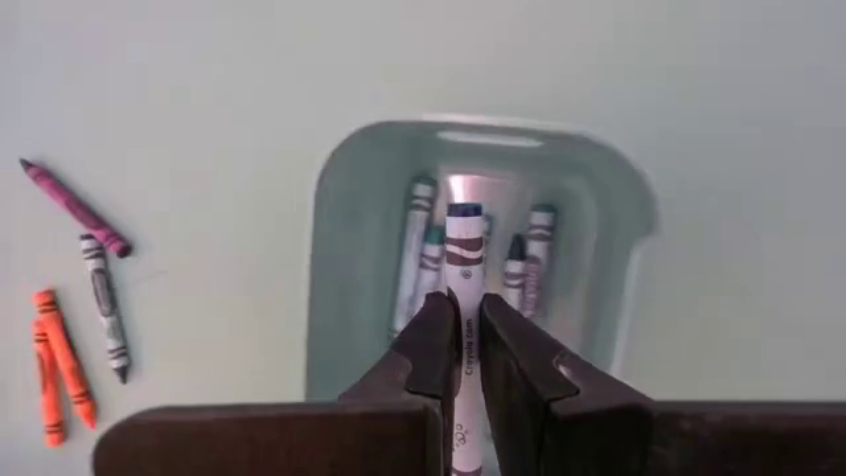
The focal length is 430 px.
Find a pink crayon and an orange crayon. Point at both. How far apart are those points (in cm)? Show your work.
Pink crayon: pixel (113, 242), depth ≈ 23.9 cm
Orange crayon: pixel (45, 298), depth ≈ 25.5 cm
Difference in the image plane ≈ 6.2 cm
Depth difference = 25.5 − 23.9 = 1.6 cm
Total distance = √(difference in the image plane² + depth difference²) = √(6.2² + 1.6²) = 6.4 cm
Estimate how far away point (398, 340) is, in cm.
8.1
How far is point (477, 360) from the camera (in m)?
0.094
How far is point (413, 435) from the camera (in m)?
0.036
